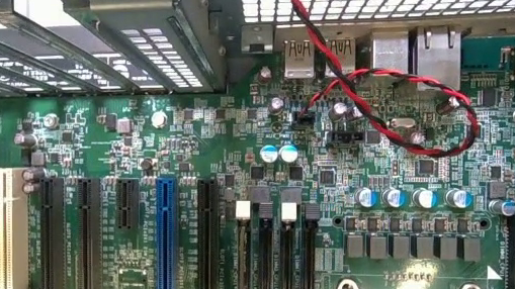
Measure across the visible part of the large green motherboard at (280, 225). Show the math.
Physical span ≈ 23.9 cm
Endpoints: (28, 225), (508, 225)
Apparent span = 508 - 28 = 480 px
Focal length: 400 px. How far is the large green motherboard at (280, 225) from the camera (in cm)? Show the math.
Distance from the camera = focal length · physical span / apparent span = 400 · 23.9 / 480 = 19.9 cm
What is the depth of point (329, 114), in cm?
19.1
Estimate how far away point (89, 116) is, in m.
0.21
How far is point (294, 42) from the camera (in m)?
0.18
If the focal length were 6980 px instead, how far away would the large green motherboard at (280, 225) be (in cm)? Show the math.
Distance from the camera = focal length · physical span / apparent span = 6980 · 23.9 / 480 = 347.5 cm
